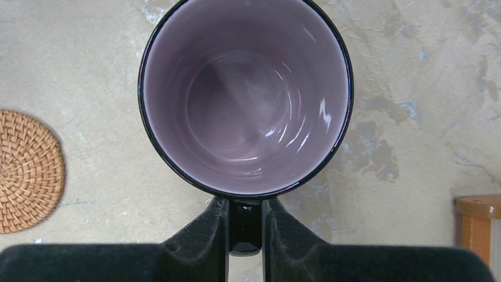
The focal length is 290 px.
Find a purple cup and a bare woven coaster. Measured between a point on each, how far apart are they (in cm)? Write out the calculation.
Purple cup: pixel (247, 76), depth ≈ 15.3 cm
Bare woven coaster: pixel (13, 158), depth ≈ 22.5 cm
Offset across the image ≈ 19.1 cm
Depth offset = 22.5 − 15.3 = 7.2 cm
Total distance = √(offset across the image² + depth offset²) = √(19.1² + 7.2²) = 20.4 cm
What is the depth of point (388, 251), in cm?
3.4
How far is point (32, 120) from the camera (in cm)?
22.5
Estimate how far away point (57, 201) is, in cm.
23.1
